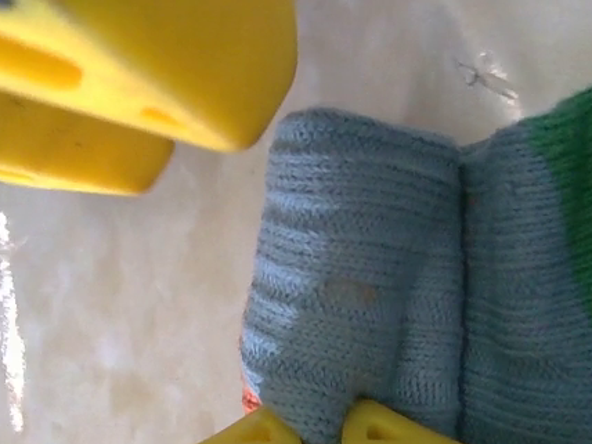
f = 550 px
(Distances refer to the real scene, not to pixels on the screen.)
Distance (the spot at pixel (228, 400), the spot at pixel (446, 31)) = 10 cm
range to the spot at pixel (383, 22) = 12 cm
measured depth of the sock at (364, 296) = 8 cm
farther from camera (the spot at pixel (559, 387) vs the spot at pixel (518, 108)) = The spot at pixel (518, 108)
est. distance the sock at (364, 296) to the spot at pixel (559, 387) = 3 cm
